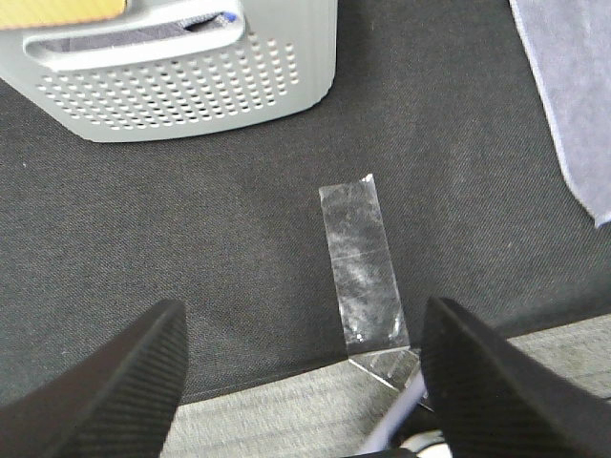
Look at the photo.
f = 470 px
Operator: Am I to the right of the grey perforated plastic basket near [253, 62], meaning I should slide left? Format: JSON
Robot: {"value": true}
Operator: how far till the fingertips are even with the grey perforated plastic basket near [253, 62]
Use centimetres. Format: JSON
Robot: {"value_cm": 22.2}
